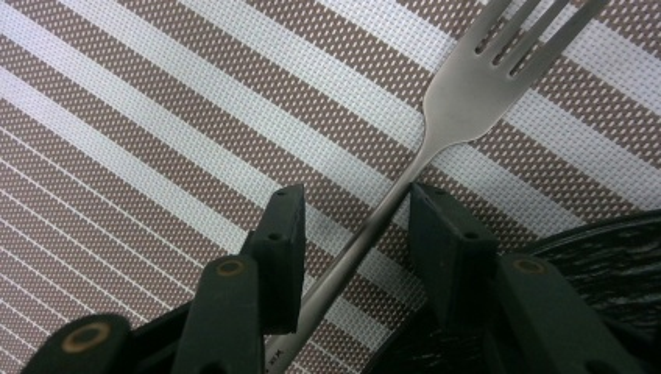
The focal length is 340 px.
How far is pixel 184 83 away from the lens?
119 mm

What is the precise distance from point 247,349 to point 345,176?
74 millimetres

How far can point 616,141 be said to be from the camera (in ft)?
0.32

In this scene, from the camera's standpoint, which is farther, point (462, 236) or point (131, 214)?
point (131, 214)

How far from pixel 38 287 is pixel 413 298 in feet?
0.53

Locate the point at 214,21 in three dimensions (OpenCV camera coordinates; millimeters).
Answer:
(-39, -56, 114)

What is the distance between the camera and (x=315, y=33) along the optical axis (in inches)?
4.26

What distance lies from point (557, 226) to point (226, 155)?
4.41 inches

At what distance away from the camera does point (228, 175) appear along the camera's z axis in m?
0.12

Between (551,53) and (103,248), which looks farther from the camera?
(103,248)

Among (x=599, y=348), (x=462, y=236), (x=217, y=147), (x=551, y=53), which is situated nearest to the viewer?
(x=599, y=348)

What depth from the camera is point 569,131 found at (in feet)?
0.33

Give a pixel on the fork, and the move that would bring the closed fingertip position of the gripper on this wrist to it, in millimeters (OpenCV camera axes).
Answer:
(437, 148), offset (24, -19, -8)

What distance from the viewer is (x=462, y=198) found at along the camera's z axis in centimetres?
10.9

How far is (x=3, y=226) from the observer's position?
148 mm

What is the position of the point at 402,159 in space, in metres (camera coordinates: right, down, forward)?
(0.024, -0.009, 0.110)

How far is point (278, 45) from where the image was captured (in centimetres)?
11.1

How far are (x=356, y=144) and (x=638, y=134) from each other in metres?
0.08
